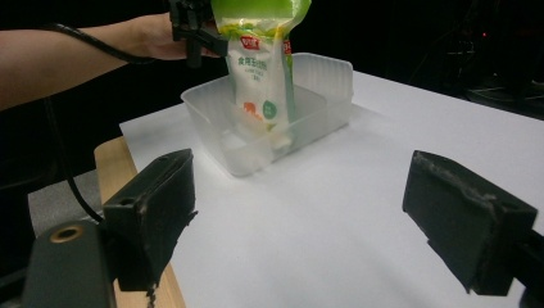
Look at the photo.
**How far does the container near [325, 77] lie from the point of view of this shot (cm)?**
46 centimeters

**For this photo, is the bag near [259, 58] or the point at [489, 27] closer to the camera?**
the bag near [259, 58]

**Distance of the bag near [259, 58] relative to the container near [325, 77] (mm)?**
148 millimeters

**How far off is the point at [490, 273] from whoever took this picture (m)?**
0.06 meters

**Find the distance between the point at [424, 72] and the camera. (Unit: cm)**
152 centimeters

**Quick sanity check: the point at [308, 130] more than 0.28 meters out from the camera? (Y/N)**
Y

